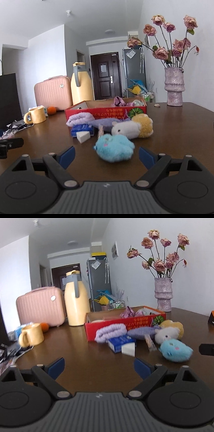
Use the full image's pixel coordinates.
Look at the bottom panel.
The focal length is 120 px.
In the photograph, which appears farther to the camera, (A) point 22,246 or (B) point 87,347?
(A) point 22,246

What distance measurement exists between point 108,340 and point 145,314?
0.31 m

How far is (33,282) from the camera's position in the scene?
8.487ft

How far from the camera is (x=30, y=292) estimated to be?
2.164 ft

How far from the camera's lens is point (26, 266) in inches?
87.80

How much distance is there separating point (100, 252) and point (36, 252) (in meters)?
1.89

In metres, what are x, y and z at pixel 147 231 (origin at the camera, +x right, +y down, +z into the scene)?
(0.463, -1.038, 1.026)

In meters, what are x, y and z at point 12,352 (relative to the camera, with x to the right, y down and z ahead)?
(-0.348, 0.101, 0.347)

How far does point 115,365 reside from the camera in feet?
0.96

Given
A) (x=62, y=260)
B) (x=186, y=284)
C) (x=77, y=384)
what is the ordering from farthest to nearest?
(x=62, y=260) > (x=186, y=284) > (x=77, y=384)

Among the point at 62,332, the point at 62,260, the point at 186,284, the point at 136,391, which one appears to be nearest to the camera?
the point at 136,391

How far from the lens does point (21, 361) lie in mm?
329

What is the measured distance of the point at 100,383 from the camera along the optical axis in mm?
236

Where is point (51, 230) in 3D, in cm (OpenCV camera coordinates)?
(-135.7, -239.5, 217.3)

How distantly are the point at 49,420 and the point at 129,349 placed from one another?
12.22 inches

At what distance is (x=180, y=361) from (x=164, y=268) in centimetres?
55.5

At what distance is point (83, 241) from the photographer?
3328 mm

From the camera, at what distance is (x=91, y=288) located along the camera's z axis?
3268 mm

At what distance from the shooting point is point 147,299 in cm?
148.5

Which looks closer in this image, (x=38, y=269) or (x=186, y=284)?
(x=186, y=284)

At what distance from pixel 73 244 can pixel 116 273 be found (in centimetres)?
229.8

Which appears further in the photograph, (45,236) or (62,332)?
(45,236)

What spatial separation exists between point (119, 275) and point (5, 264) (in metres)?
2.90
